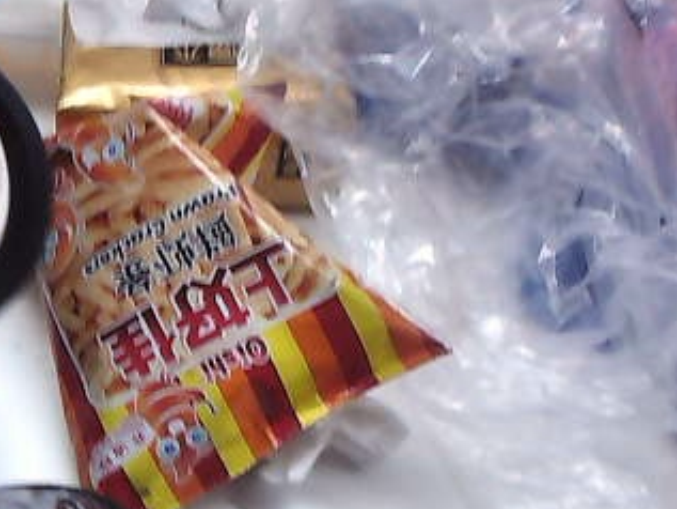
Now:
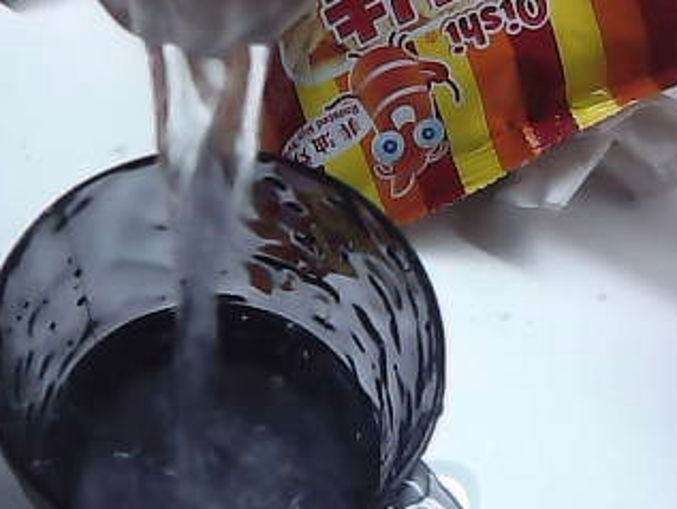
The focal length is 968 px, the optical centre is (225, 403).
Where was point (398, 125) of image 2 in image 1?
[173, 433]
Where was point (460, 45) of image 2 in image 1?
[210, 377]
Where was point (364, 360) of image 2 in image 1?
out of view
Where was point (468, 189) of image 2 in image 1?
[231, 473]
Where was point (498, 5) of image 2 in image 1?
[233, 349]
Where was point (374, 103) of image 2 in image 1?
[155, 419]
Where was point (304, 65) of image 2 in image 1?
[101, 396]
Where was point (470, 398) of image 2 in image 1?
out of view
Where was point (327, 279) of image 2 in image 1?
out of view
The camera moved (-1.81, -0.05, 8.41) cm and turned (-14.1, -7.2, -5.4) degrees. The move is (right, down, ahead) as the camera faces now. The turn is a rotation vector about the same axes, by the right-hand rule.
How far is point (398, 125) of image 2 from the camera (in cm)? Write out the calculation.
In image 1: (173, 433)
Lens distortion: small
With the camera's turn undone = (173, 433) rotated by (14.1, 7.2, 5.4) degrees = (304, 192)
Parallax in x = 304 - 398 = -94 px
Pixels from centre = 304 - 225 = 79 px
Depth = (focal length * move right - pixels from centre * move ahead) / parallax = (968 * (-1.81) - 79 * 8.41) / (-94) = (-1752.08 - 664.39) / (-94) = -2416.47 / (-94) = 25.7 cm
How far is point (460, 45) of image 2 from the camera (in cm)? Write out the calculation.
In image 1: (210, 377)
Lens distortion: small
With the camera's turn undone = (210, 377) rotated by (14.1, 7.2, 5.4) degrees = (349, 136)
Parallax in x = 349 - 460 = -111 px
Pixels from centre = 349 - 225 = 124 px
Depth = (focal length * move right - pixels from centre * move ahead) / parallax = (968 * (-1.81) - 124 * 8.41) / (-111) = (-1752.08 - 1042.84) / (-111) = -2794.92 / (-111) = 25.2 cm
